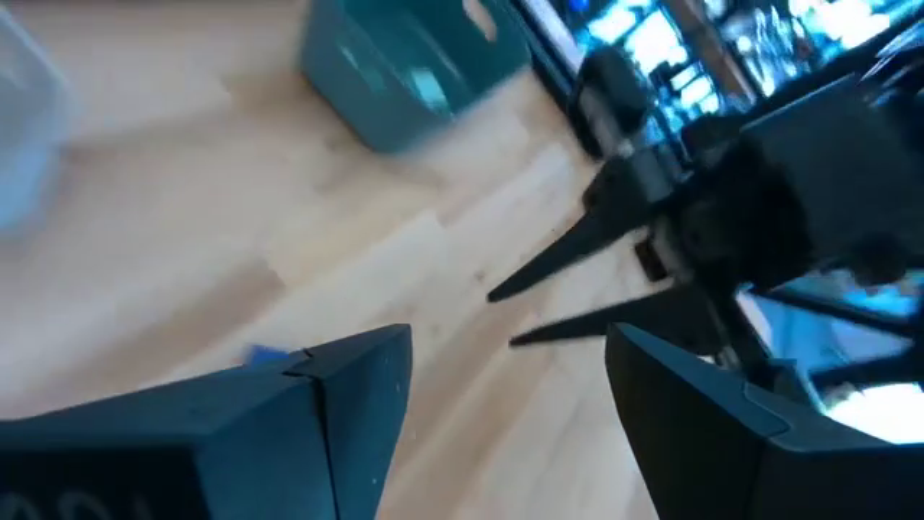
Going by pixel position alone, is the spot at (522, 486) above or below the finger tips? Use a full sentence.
The spot at (522, 486) appears below the finger tips in the picture.
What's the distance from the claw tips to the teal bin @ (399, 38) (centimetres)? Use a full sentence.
Distance from the claw tips to the teal bin @ (399, 38) is estimated at 43.6 centimeters.
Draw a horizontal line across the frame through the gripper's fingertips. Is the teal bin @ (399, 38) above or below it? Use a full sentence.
The teal bin @ (399, 38) appears above the gripper's fingertips in the frame.
